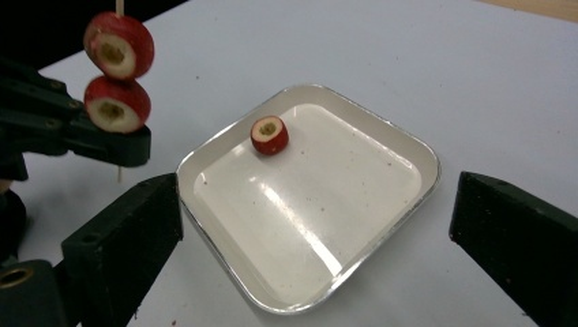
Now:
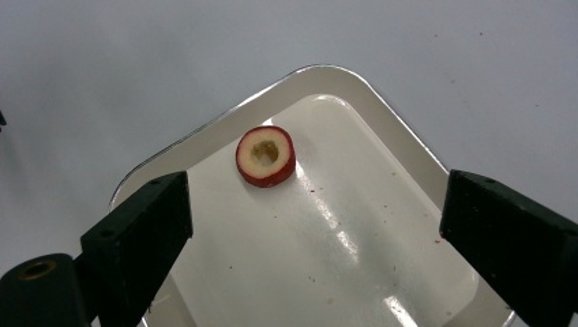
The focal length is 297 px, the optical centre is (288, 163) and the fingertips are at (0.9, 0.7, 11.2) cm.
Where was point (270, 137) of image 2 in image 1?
[270, 121]
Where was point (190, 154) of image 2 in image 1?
[220, 149]
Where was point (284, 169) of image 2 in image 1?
[280, 136]
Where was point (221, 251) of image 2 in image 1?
[246, 194]
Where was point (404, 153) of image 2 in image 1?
[356, 120]
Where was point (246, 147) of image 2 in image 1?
[256, 128]
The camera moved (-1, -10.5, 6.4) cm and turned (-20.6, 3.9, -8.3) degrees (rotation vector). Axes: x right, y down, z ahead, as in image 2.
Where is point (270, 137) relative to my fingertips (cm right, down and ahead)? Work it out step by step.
Same point in image 1: (270, 121)
Lens distortion: small
Without the rotation = (270, 121) rotated by (20.6, -3.9, 8.3) degrees = (261, -4)
Disparity in y = -4 - 137 = -141 px
Pixels from centre = -4 - 163 = -167 px
Depth = (focal length * move down - pixels from centre * move ahead) / disparity = (297 * (-10.5) - (-167) * 6.4) / (-141) = (-3118.5 - (-1068.8)) / (-141) = -2049.7 / (-141) = 14.5 cm
Right of the camera = (x - centre x) * depth / focal length = (270 - 288) * 14.5 / 297 = -0.9 cm
Down from the camera = (y - centre y) * depth / focal length = (137 - 163) * 14.5 / 297 = -1.3 cm
From the fingertips = (right, down, depth) - fingertips = (-0.9, -1.3, 14.5) - (0.9, 0.7, 11.2) = (-1.8, -2.0, 3.3) cm
Is that point where the fingertips would close? no
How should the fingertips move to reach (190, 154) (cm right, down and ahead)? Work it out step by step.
Same point in image 1: (220, 149)
Lens distortion: small
Without the rotation = (220, 149) rotated by (20.6, -3.9, 8.3) degrees = (202, 21)
Disparity in y = 21 - 154 = -133 px
Pixels from centre = 21 - 163 = -142 px
Depth = (focal length * move down - pixels from centre * move ahead) / disparity = (297 * (-10.5) - (-142) * 6.4) / (-133) = (-3118.5 - (-908.8)) / (-133) = -2209.7 / (-133) = 16.6 cm
Right of the camera = (x - centre x) * depth / focal length = (190 - 288) * 16.6 / 297 = -5.5 cm
Down from the camera = (y - centre y) * depth / focal length = (154 - 163) * 16.6 / 297 = -0.5 cm
From the fingertips = (right, down, depth) - fingertips = (-5.5, -0.5, 16.6) - (0.9, 0.7, 11.2) = (-6.4, -1.2, 5.4) cm
Is that point where the fingertips would close? no
